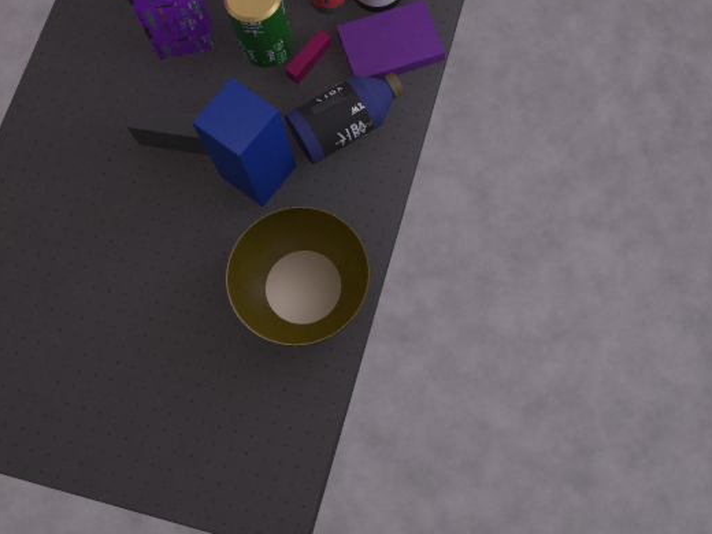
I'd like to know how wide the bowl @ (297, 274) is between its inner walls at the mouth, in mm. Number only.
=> 155
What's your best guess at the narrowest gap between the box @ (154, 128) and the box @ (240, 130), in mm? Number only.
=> 26
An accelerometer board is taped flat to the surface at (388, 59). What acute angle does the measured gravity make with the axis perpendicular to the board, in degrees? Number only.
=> 0
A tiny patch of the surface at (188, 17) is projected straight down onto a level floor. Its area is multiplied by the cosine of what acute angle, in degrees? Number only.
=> 90
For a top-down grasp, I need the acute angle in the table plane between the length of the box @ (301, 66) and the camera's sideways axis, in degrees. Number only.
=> 52
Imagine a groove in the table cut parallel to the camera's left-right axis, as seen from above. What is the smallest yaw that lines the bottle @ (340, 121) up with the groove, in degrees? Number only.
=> 31
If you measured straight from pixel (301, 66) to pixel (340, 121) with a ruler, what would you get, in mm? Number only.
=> 112
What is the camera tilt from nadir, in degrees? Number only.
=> 16
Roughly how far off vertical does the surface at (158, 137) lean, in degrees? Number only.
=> 1
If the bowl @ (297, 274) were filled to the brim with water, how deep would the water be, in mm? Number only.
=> 56
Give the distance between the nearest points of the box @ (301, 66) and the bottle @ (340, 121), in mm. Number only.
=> 46
